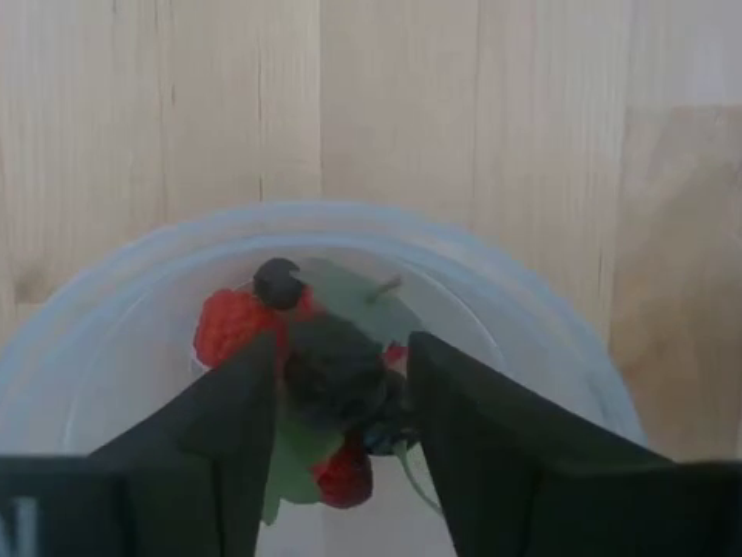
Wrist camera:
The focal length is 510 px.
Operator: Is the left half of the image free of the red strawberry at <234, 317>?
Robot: no
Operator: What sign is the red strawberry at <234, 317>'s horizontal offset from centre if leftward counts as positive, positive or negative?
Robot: positive
